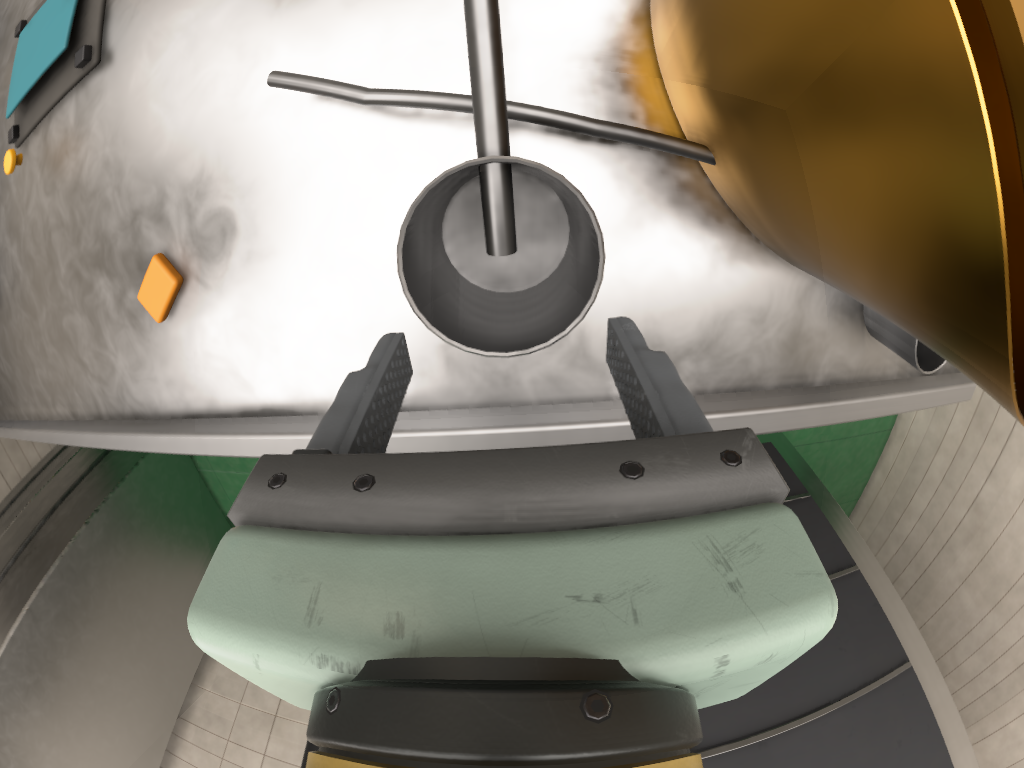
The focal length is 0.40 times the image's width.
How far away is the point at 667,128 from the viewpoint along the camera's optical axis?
0.269m

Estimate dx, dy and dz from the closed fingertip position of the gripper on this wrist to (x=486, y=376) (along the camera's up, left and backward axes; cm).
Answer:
(-0.9, 2.2, -21.7)

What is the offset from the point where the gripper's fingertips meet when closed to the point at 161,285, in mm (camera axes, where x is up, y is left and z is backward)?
(90, 373, -147)

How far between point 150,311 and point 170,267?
0.206 feet

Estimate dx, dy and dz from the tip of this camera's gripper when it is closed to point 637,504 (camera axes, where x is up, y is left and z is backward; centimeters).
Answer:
(-3.6, -2.3, 9.9)

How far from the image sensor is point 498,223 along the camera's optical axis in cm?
21.0

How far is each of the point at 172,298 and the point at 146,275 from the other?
4.5cm

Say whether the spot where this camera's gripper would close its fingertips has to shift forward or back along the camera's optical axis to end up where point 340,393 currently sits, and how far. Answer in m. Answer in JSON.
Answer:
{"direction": "back", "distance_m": 0.040}

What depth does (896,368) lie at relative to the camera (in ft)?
1.208

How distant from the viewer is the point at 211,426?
389 mm

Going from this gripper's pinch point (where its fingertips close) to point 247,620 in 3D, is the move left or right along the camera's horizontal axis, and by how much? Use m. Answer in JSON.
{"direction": "left", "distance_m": 0.039}

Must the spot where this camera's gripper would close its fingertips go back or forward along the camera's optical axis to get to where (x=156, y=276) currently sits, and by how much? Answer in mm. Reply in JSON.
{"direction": "forward", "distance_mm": 141}

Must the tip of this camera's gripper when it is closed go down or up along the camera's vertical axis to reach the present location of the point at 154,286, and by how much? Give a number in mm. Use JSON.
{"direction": "up", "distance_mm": 90}

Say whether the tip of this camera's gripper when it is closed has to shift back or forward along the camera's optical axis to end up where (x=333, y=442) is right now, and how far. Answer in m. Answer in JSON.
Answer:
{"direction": "back", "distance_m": 0.061}

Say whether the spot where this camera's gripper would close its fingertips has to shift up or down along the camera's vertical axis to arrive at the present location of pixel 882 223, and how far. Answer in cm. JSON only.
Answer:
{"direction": "up", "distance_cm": 5.5}

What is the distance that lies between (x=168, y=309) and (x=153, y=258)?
0.062m

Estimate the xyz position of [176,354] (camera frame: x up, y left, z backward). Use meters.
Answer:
(0.035, 0.403, -0.368)

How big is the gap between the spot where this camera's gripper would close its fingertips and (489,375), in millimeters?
218

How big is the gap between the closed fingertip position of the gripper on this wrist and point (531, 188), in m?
0.193

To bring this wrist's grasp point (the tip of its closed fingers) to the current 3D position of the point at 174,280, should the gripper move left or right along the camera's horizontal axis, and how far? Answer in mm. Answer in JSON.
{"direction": "left", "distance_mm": 351}
